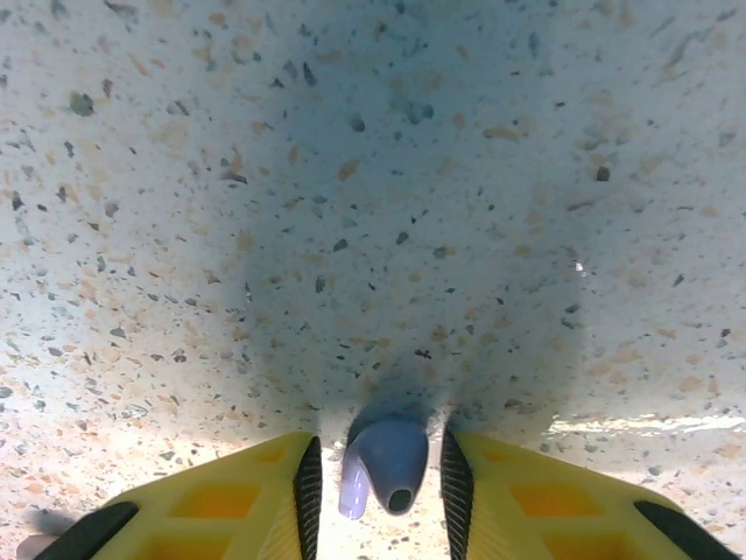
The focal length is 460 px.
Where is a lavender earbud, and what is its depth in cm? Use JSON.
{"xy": [391, 459], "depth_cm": 8.3}
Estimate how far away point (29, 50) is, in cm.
6.4
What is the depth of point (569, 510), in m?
0.067
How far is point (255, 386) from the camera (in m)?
0.090
